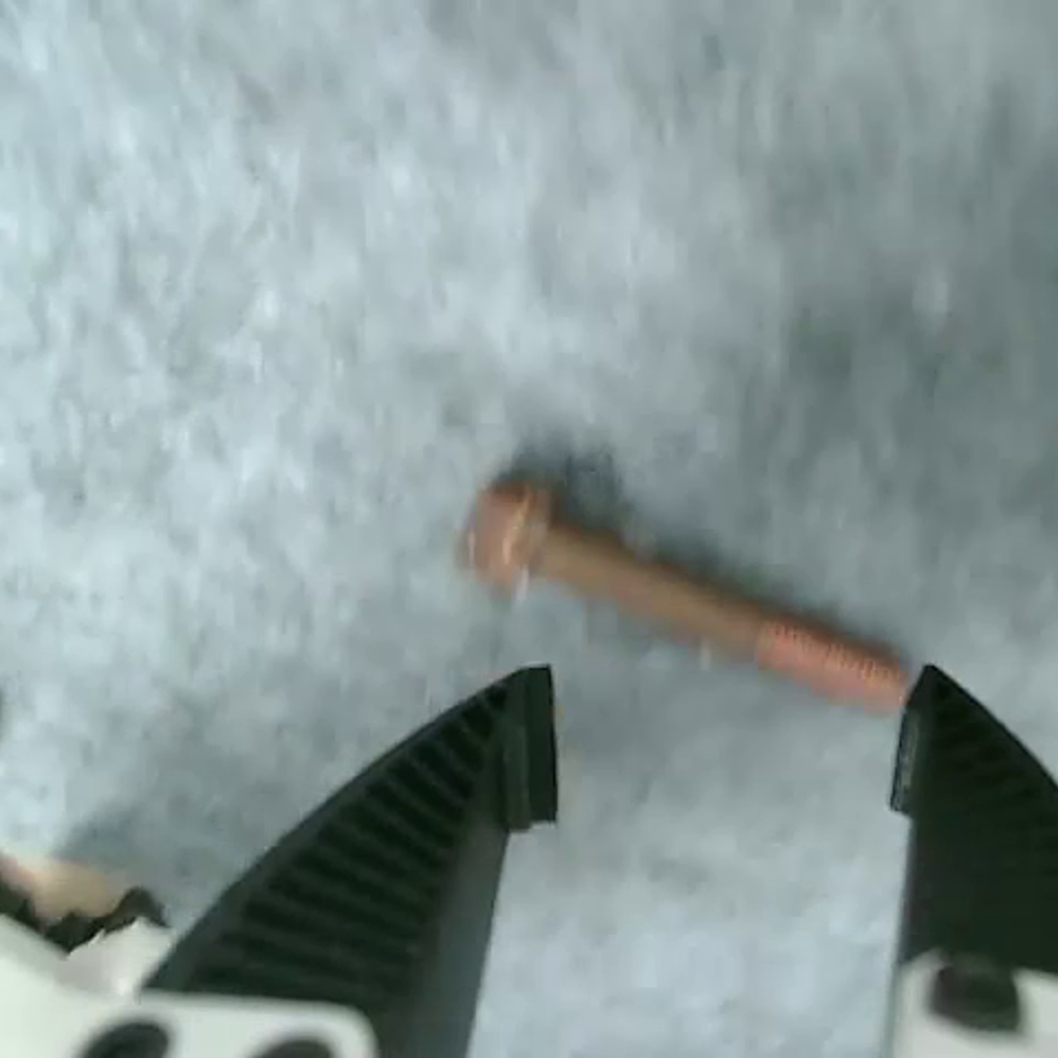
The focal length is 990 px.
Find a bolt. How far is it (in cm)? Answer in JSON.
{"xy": [673, 598], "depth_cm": 15.8}
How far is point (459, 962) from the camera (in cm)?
9.5
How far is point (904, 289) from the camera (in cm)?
13.1
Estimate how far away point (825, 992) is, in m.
0.214
